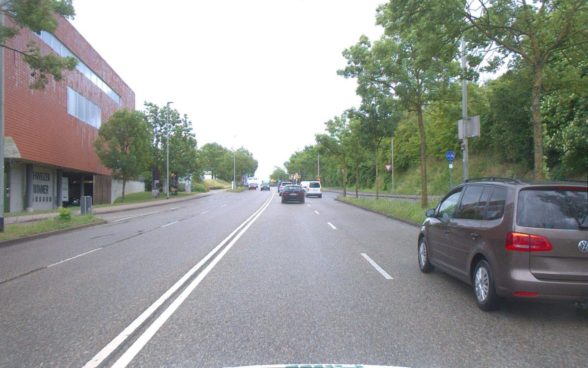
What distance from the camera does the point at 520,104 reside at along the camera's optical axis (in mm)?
29867

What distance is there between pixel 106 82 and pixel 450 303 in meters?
63.7

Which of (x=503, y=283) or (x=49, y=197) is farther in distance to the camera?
(x=49, y=197)

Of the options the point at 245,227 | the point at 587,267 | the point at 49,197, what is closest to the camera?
the point at 587,267

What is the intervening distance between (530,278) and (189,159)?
5647 centimetres

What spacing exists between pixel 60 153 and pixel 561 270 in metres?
47.7

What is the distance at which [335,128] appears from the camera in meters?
47.4

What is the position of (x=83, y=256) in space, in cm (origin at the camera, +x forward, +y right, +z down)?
(1103, -480, 161)

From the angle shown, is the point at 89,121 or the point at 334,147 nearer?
the point at 334,147

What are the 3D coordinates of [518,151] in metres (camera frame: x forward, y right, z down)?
(33.22, 14.73, -1.87)

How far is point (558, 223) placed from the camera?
551 cm

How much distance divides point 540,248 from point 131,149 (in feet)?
154

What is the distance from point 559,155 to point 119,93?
5915 centimetres

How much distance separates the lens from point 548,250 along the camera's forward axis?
16.3 ft

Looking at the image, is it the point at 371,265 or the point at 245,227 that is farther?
the point at 245,227

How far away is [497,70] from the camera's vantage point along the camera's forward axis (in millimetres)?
14569

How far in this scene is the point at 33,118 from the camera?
130 ft

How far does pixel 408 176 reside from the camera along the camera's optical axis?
56220 mm

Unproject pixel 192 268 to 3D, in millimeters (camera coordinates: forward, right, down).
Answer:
(9033, -1946, 1513)

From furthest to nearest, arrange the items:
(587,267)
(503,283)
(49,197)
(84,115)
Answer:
(84,115) → (49,197) → (503,283) → (587,267)

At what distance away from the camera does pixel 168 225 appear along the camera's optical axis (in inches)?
746

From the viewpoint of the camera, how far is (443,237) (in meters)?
7.77

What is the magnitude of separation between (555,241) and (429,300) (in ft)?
6.85
